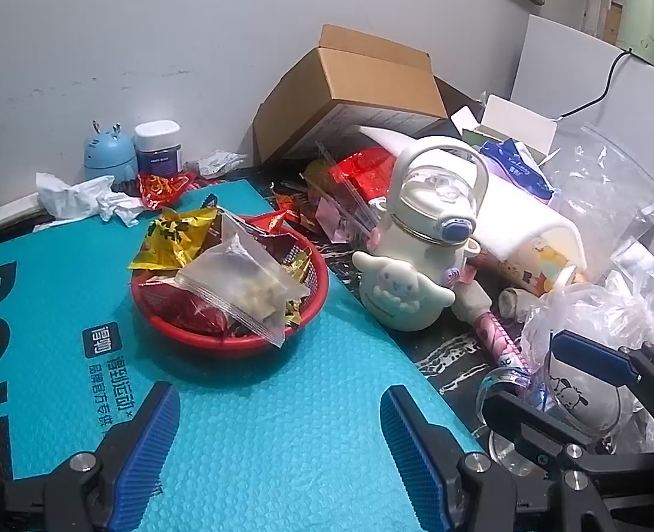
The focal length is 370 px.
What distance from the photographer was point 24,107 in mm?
368

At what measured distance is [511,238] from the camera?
31.6 cm

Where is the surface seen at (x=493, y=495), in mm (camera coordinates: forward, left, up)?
(63, -39, -48)

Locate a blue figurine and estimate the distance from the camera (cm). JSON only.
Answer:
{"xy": [108, 151], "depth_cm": 43.9}

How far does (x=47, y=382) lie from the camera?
24.6 cm

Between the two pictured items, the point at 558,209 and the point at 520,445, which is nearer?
the point at 520,445

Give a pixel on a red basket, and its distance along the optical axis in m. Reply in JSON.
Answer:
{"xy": [319, 288], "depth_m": 0.322}

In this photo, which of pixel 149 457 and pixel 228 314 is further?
pixel 228 314

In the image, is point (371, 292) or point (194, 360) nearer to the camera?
point (194, 360)

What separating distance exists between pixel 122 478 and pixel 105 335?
0.973 feet

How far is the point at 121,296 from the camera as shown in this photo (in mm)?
344

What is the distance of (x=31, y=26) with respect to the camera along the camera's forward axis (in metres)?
0.305

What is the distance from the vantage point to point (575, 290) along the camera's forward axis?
0.312 meters

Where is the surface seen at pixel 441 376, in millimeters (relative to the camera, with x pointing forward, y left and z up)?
(346, -118, -108)

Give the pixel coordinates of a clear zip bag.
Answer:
(239, 280)

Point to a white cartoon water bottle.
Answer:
[422,253]

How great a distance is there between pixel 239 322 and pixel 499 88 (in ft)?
3.371

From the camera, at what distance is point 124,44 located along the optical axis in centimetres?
41.2

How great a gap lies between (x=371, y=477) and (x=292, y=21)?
651 mm

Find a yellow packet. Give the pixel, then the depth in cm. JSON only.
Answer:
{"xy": [173, 241], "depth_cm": 27.5}

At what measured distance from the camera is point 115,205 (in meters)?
0.432

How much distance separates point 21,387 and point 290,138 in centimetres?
47.3

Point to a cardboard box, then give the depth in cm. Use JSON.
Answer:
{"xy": [356, 91], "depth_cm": 44.6}
